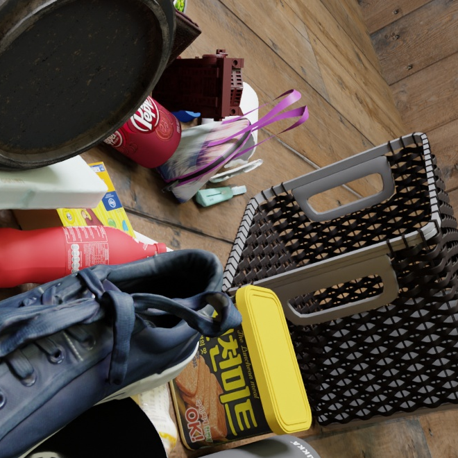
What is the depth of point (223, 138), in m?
0.673
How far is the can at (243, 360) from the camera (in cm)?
58.9
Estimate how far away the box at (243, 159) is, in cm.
83.0
